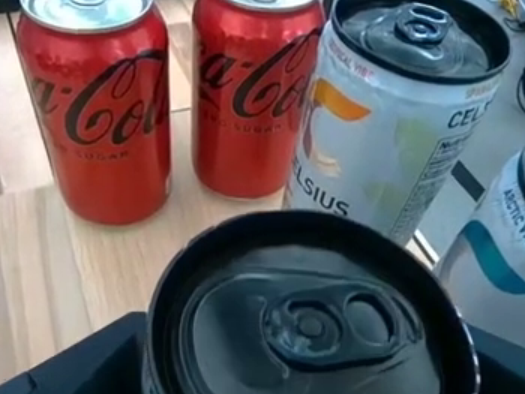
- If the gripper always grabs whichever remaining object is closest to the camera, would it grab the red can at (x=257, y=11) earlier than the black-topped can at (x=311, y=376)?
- No
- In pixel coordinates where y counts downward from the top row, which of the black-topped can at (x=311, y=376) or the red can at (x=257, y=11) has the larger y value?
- The black-topped can
